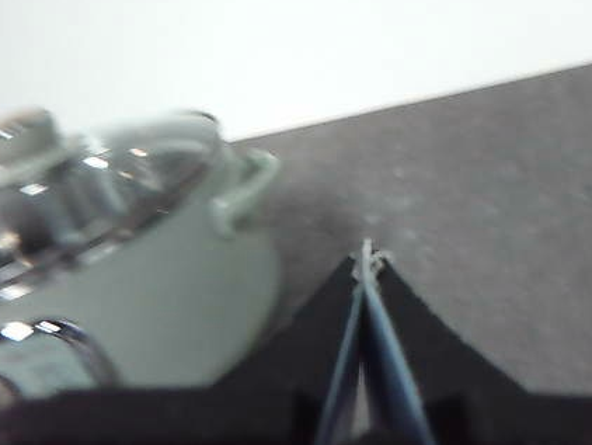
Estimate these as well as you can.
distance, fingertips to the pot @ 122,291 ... 26.2 cm
